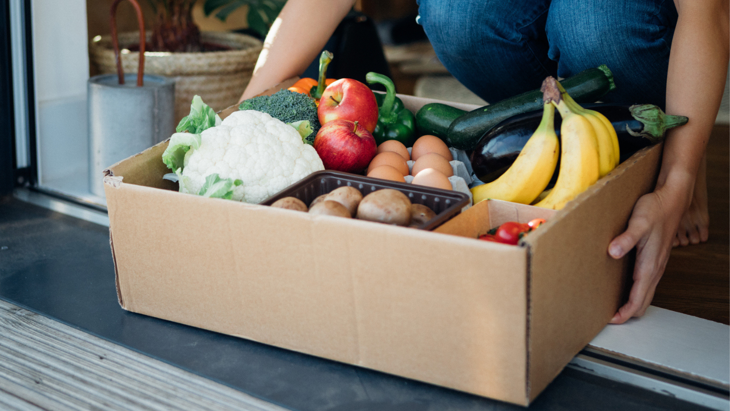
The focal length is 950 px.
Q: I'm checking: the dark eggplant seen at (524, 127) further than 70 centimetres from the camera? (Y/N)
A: Y
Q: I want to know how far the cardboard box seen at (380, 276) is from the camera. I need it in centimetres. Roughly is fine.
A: 91 centimetres
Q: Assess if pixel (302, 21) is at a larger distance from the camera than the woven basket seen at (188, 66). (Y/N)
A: N
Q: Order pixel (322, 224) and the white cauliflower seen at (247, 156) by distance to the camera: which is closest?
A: pixel (322, 224)
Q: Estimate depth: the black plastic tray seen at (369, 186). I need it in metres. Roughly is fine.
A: 1.05 metres
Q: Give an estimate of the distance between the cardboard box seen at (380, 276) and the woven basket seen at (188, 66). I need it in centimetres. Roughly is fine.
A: 92 centimetres
